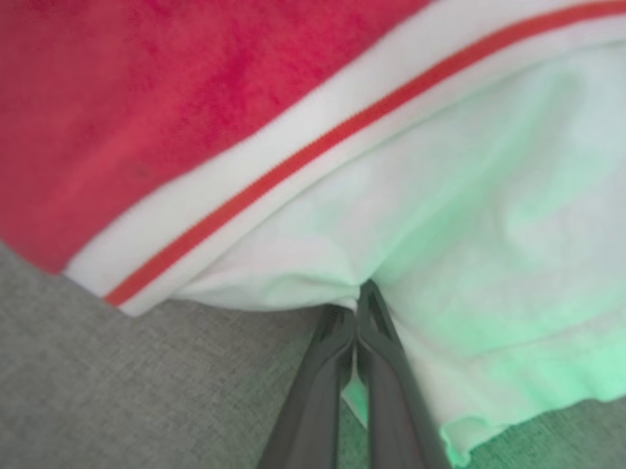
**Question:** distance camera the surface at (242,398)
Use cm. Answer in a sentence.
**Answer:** The surface at (242,398) is at a depth of 9.0 cm.

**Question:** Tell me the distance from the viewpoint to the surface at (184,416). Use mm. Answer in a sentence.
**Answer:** The depth of the surface at (184,416) is 89 mm.

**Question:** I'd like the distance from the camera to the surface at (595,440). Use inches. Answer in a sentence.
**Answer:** The camera sees the surface at (595,440) at a depth of 3.4 in.

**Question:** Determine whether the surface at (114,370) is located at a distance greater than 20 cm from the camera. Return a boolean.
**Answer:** false

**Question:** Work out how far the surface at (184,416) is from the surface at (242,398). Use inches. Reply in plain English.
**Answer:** Straight-line distance, the surface at (184,416) to the surface at (242,398): 0.6 in.

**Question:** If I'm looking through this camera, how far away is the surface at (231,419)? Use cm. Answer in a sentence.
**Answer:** The range from the camera to the surface at (231,419) is 8.9 cm.

